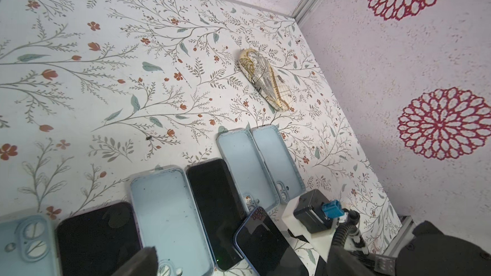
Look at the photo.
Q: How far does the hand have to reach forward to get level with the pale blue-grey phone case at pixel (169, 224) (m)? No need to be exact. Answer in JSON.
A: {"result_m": 0.12}
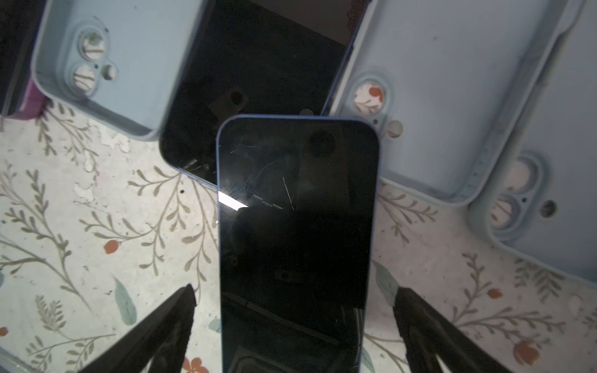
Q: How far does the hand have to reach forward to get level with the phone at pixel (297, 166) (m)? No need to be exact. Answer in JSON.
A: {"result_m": 0.02}
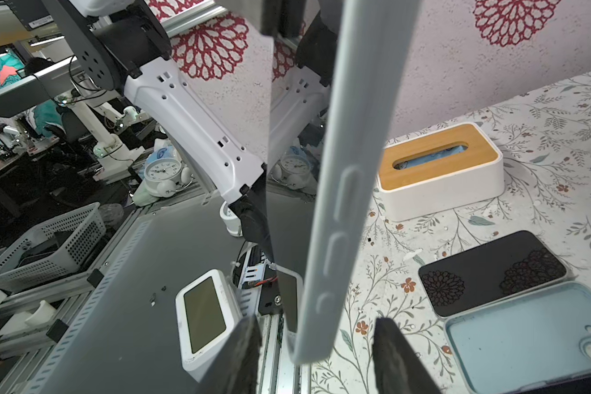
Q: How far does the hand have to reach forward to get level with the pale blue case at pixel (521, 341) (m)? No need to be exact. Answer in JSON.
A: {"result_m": 0.13}
